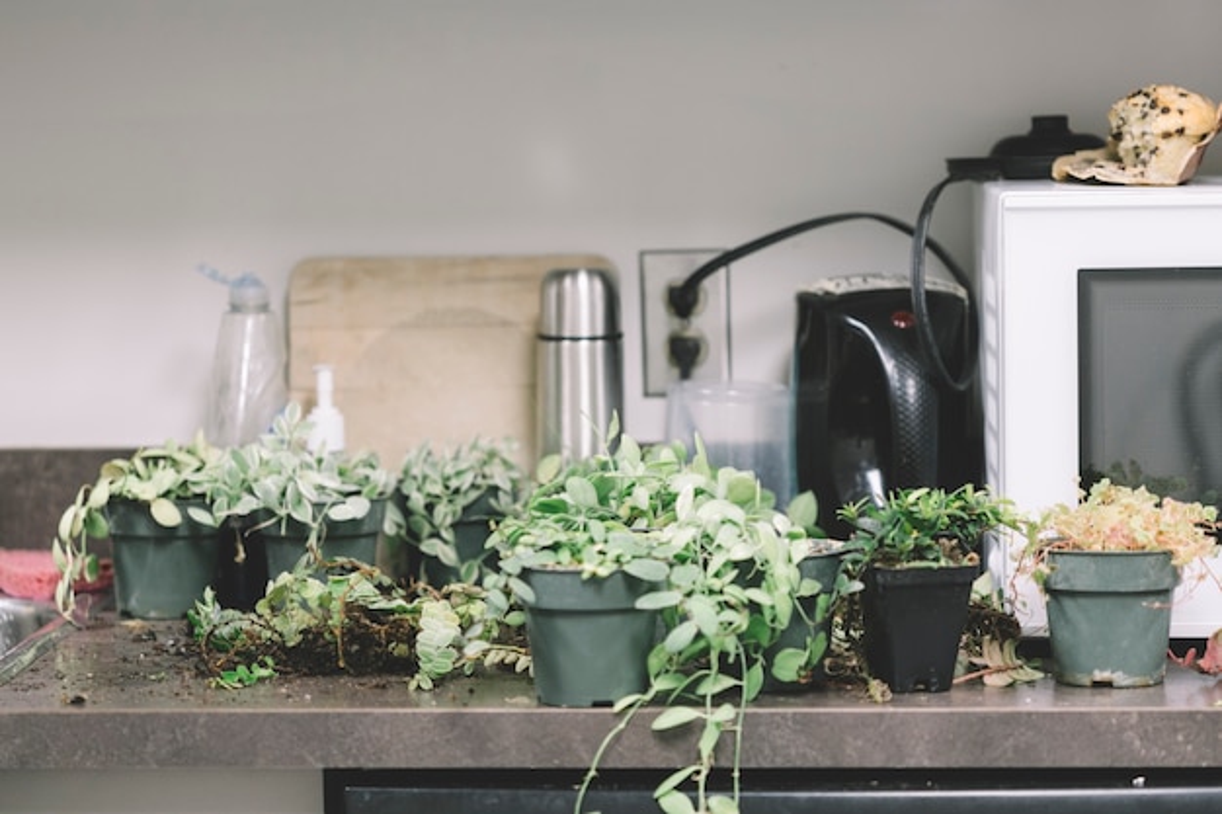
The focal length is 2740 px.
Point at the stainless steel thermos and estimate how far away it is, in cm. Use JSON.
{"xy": [578, 362], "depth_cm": 206.5}
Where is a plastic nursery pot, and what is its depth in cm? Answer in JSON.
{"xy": [807, 619], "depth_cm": 167.1}
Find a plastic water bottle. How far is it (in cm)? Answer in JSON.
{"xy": [244, 364], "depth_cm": 212.4}
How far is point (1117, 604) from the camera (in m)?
1.705
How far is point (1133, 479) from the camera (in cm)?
181.1
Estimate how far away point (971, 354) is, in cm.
197.2
